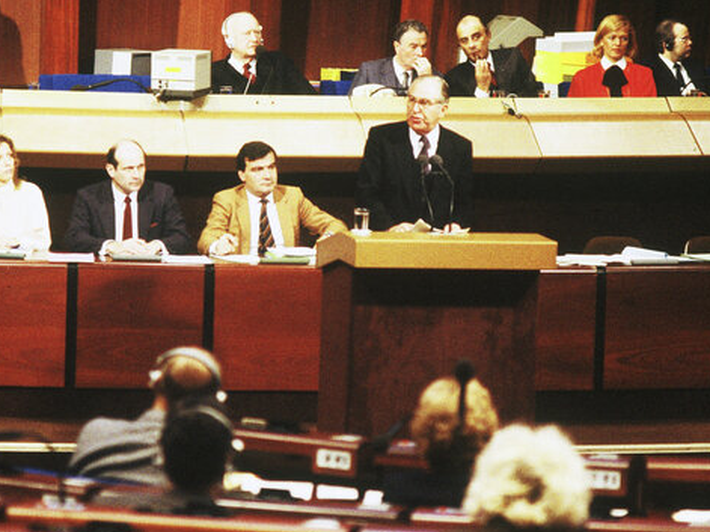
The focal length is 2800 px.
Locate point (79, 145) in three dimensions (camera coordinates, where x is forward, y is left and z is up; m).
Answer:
(11.63, 1.15, 0.50)

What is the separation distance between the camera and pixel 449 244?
7540mm

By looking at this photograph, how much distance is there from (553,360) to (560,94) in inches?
208

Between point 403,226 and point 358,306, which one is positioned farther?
point 403,226

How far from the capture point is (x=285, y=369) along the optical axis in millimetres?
9963

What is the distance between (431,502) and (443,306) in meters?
2.01

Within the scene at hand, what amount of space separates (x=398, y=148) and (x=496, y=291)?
299cm

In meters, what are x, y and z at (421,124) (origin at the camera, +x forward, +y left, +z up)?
(10.37, -0.25, 0.53)

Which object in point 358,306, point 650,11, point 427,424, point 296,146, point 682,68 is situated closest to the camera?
point 427,424

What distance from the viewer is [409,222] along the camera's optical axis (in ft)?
34.4

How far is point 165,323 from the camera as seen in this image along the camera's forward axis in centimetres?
984

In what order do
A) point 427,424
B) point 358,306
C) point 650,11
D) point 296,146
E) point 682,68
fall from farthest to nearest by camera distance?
point 650,11
point 682,68
point 296,146
point 358,306
point 427,424

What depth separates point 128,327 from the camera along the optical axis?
32.2ft

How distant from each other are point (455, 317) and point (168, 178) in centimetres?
484

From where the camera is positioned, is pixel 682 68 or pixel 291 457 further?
pixel 682 68

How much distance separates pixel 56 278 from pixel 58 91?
2.58 m

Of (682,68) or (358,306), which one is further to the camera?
(682,68)

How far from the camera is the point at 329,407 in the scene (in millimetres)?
7643

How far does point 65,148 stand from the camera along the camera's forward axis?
11604 millimetres

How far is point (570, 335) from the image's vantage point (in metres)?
10.3

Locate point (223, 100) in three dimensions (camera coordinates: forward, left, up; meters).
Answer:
(12.28, 0.58, 0.73)

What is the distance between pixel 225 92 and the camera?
1285 cm

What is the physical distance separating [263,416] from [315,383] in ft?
0.73
